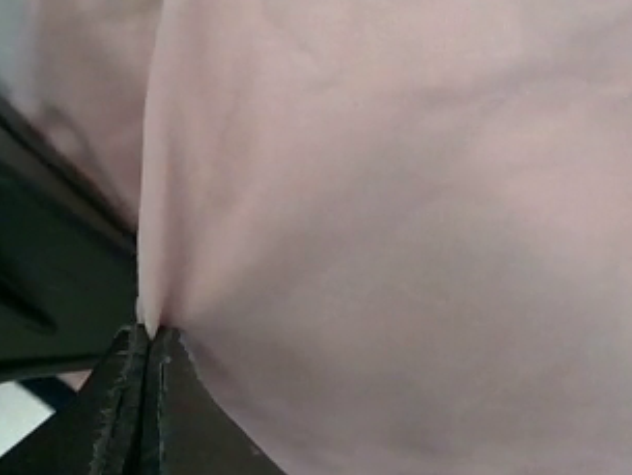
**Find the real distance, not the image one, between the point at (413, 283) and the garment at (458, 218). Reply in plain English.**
The distance is about 16 millimeters.

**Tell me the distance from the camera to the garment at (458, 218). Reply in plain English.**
164 millimeters, roughly.

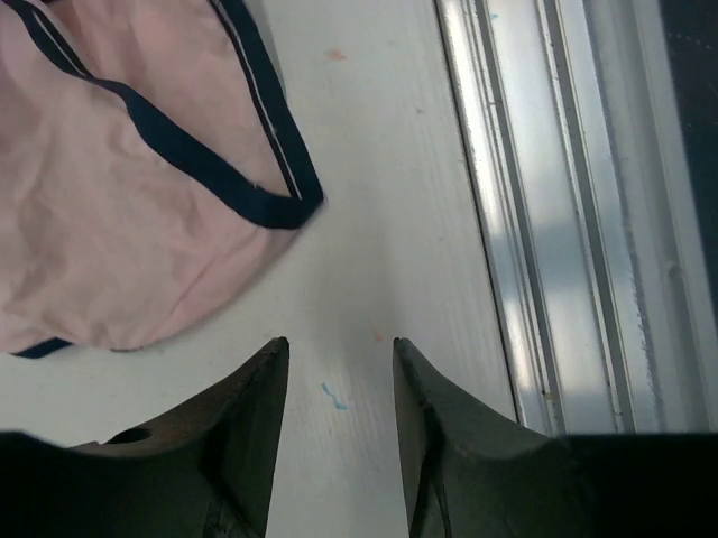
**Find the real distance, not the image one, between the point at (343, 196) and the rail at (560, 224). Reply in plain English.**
The distance is about 97 millimeters.

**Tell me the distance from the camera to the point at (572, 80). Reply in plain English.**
186 millimeters, roughly.

